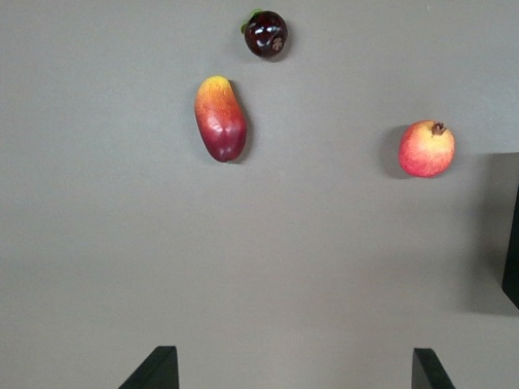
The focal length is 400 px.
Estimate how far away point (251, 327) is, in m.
0.661
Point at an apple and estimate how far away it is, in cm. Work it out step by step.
Pixel: (427, 147)
Edge pixels: (427, 120), (427, 177)
Apparent size = 177 − 120 = 57 px
Actual size ≈ 7.7 cm
Depth = focal length × actual size ÷ apparent size = 400 × 7.7 ÷ 57 = 54.0 cm
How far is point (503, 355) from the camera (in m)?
0.647
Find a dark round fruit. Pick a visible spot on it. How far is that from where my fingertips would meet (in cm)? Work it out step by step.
Where the fingertips would meet: at (294, 369), depth ≈ 16.4 cm
Dark round fruit: at (265, 31), depth ≈ 54.3 cm
Ahead = object depth − fingertip depth = 54.3 − 16.4 = 37.9 cm
Right of the fingertips ≈ -6.4 cm
Down from the fingertips ≈ -31.8 cm
Distance = √(ahead² + right² + down²) = √(37.9² + (-6.4)² + (-31.8)²) = 49.9 cm
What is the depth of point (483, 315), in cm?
63.9
